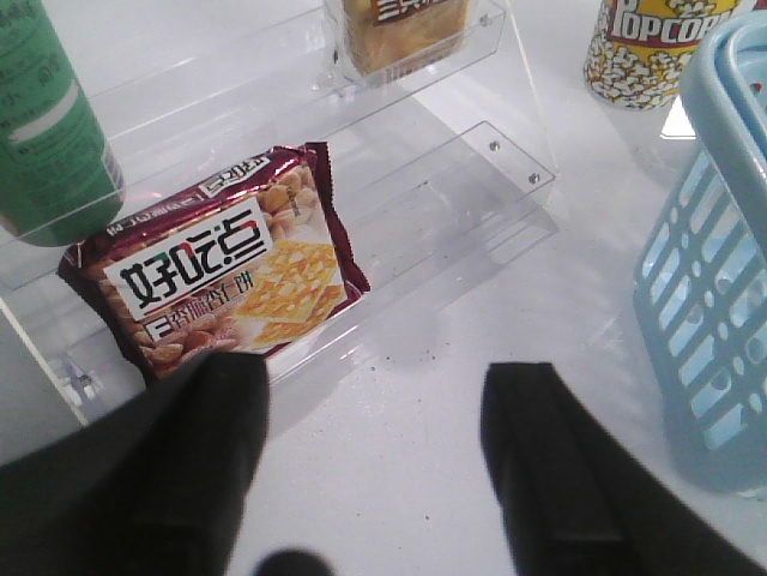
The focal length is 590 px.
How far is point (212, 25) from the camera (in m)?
0.59
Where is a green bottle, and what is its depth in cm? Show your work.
Location: (60, 173)
Opposite edges: (61, 46), (61, 244)
Span in pixels = 244 - 46 = 198 px
Real span ≈ 9.3 cm
Depth = focal length * real span / span in pixels = 590 * 9.3 / 198 = 27.7 cm
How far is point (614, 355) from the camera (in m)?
0.40
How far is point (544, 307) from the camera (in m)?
0.41
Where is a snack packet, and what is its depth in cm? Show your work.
Location: (237, 263)
Opposite edges: (110, 328), (337, 218)
Span in pixels = sqrt((337 - 110)^2 + (328 - 218)^2) = 252 px
Real span ≈ 13.5 cm
Depth = focal length * real span / span in pixels = 590 * 13.5 / 252 = 31.6 cm
